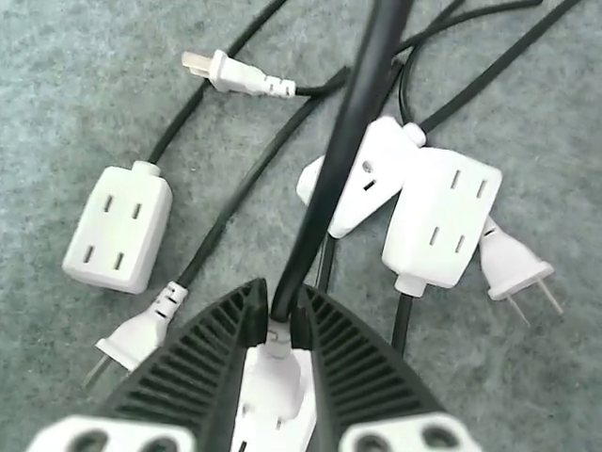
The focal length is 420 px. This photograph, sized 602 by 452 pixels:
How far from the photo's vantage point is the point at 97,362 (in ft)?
0.60

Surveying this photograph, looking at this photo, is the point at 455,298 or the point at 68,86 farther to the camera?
the point at 68,86

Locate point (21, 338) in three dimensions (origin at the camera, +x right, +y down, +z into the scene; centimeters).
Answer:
(-12.8, 4.9, 18.7)

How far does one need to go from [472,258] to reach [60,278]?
18.2 cm

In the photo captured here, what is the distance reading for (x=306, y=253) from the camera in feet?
0.37

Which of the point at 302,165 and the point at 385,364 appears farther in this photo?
the point at 302,165

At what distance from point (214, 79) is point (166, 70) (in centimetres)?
4.3

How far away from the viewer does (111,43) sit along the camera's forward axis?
0.22 metres

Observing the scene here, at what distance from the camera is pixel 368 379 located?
92mm

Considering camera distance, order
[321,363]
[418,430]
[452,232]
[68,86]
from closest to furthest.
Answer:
[418,430] < [321,363] < [452,232] < [68,86]

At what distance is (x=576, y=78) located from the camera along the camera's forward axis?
0.20 meters

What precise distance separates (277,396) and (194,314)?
61 millimetres

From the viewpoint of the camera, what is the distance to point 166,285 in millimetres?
187

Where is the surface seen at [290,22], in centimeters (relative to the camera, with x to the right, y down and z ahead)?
(-1.0, -10.4, 21.8)

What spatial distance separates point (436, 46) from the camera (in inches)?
8.14

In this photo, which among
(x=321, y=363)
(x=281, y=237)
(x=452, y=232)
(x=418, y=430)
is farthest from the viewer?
(x=281, y=237)

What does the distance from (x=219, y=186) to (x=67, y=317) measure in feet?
0.29

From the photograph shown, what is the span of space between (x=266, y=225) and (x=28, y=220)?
11.4 cm

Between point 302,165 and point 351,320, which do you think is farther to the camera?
point 302,165

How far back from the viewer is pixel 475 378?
0.17 metres

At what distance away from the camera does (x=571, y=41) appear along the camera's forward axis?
20.1 centimetres

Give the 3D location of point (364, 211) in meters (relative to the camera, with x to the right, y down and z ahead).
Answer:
(0.021, -0.006, 0.164)

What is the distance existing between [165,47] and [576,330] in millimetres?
230
